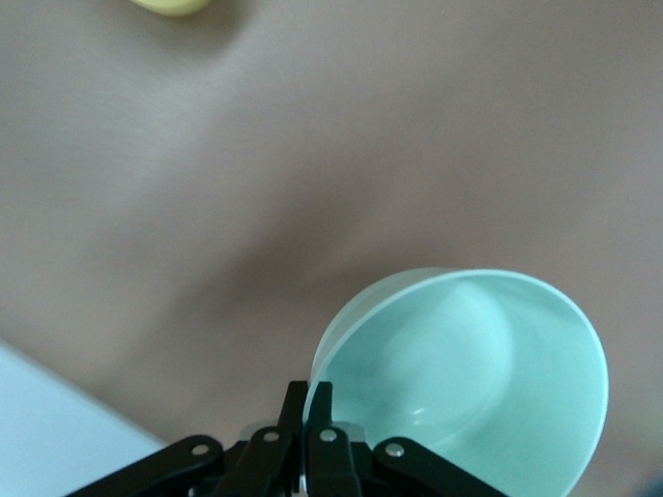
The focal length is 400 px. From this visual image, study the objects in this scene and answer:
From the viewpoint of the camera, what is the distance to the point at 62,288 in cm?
23.2

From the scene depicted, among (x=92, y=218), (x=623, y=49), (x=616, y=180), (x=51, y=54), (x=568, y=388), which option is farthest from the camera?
(x=616, y=180)

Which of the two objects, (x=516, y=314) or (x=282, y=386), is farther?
(x=282, y=386)

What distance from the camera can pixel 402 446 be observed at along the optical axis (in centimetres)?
11.0

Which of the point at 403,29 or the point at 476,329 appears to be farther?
the point at 403,29

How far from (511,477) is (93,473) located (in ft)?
0.842

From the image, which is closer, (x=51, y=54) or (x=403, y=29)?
(x=51, y=54)

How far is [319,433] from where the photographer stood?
11.9 cm

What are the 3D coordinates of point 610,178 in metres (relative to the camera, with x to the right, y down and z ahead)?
(0.199, -0.054, 0.287)

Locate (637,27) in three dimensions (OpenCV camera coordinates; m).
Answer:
(0.193, -0.144, 0.255)

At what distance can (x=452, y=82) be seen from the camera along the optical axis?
24.2cm

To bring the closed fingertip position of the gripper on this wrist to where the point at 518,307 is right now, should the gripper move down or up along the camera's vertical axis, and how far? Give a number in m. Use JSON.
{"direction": "up", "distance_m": 0.039}

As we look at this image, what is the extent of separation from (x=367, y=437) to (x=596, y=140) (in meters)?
0.249

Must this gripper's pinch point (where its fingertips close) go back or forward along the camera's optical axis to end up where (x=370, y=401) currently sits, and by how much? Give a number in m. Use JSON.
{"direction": "forward", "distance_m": 0.025}

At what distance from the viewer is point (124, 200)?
224 mm

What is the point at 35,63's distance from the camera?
0.196 m

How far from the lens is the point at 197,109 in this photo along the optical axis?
218 millimetres

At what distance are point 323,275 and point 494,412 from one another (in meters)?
0.127

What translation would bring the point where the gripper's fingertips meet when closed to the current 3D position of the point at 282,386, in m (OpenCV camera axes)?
(-0.027, 0.033, 0.121)

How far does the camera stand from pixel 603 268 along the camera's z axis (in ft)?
1.019

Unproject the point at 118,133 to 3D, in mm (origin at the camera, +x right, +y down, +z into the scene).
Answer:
(-116, -64, 213)

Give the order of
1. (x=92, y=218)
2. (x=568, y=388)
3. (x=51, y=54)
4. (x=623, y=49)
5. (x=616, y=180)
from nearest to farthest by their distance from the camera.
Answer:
1. (x=568, y=388)
2. (x=51, y=54)
3. (x=92, y=218)
4. (x=623, y=49)
5. (x=616, y=180)

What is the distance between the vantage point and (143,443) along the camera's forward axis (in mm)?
267

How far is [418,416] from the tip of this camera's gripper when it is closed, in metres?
0.062

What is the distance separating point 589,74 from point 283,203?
0.708 ft

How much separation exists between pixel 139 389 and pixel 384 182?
0.209 meters
